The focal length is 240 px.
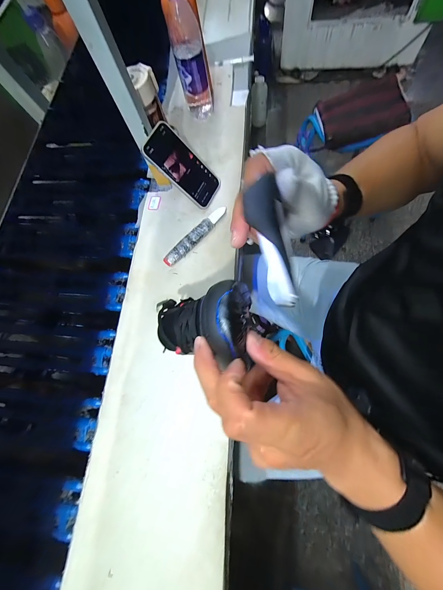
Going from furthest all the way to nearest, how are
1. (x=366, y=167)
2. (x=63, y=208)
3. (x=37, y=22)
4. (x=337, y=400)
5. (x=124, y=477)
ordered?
1. (x=63, y=208)
2. (x=37, y=22)
3. (x=124, y=477)
4. (x=366, y=167)
5. (x=337, y=400)

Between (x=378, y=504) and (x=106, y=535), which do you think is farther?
(x=106, y=535)

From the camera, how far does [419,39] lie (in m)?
1.32

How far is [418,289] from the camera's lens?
0.24m

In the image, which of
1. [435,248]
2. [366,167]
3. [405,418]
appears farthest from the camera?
[366,167]

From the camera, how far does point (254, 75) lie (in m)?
1.26

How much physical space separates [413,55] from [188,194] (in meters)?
1.90

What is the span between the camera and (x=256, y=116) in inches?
55.98

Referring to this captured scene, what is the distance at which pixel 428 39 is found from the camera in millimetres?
1324

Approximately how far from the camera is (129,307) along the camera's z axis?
1.557 ft

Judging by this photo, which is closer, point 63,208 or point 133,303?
point 133,303

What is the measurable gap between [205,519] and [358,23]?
213.6 centimetres

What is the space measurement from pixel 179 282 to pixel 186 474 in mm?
322

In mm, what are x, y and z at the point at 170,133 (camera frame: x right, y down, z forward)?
(-98, -307, 450)

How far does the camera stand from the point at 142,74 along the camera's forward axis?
0.41 meters

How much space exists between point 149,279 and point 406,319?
1.365 feet

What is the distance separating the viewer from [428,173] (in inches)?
12.76

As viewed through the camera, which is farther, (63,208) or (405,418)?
(63,208)

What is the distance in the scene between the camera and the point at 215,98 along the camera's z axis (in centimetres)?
62.8

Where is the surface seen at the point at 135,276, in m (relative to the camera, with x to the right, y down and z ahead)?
(-0.178, -0.039, 0.492)

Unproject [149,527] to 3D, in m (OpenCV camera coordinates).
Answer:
(-0.107, 0.345, 0.364)

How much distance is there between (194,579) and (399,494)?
33.2 cm

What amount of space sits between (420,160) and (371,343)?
25.4cm
